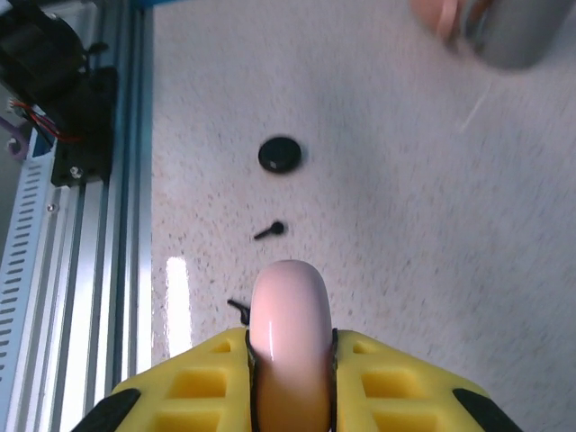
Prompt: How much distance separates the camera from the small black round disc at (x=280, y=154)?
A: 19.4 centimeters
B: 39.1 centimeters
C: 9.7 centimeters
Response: B

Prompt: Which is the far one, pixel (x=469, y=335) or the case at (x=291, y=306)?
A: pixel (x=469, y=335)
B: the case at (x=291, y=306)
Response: A

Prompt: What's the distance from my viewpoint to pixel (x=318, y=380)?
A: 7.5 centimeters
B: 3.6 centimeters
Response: A

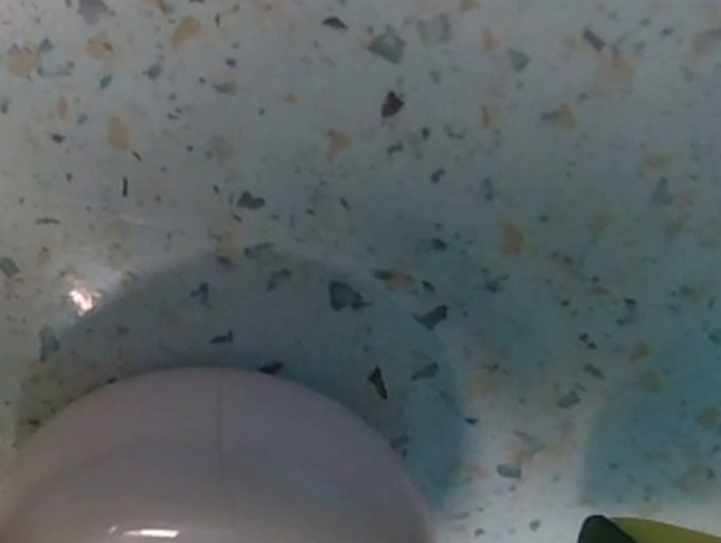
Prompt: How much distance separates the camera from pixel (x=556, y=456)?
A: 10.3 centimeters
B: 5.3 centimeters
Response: A

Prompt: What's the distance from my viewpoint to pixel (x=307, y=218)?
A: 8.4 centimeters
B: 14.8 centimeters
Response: A

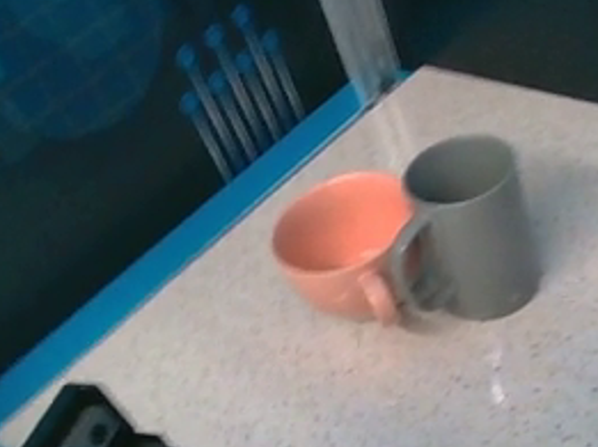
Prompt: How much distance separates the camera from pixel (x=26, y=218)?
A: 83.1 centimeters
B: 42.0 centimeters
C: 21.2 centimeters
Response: A

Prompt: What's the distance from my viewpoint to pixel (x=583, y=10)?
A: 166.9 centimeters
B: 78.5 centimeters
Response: B

